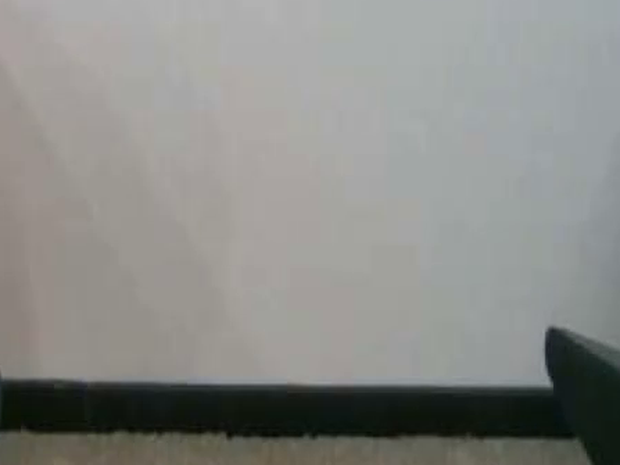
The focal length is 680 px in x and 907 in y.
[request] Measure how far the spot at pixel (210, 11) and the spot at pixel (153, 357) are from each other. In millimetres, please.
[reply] 308 millimetres
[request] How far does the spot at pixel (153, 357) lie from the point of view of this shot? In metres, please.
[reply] 0.789 metres
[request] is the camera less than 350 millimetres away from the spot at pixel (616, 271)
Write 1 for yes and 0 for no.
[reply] 0
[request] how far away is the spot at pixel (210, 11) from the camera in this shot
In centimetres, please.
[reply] 69.6 centimetres
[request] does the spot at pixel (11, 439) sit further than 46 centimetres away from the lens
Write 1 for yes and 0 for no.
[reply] 1
